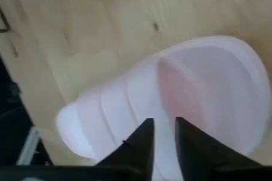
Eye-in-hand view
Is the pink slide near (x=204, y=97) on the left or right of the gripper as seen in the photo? right
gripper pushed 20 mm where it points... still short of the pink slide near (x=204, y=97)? yes
